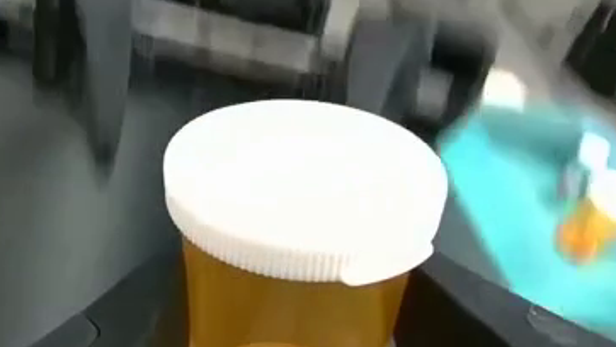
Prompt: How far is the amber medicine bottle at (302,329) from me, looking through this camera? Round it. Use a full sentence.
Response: From the viewpoint of this photo, the amber medicine bottle at (302,329) is 8 cm away.

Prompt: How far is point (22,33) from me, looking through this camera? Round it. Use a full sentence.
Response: From the viewpoint of this photo, point (22,33) is 19 cm away.

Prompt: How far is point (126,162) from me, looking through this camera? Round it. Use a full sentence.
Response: From the viewpoint of this photo, point (126,162) is 44 cm away.

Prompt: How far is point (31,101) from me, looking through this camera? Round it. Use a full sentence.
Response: From the viewpoint of this photo, point (31,101) is 47 cm away.

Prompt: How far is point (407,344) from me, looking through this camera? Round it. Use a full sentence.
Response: From the viewpoint of this photo, point (407,344) is 10 cm away.

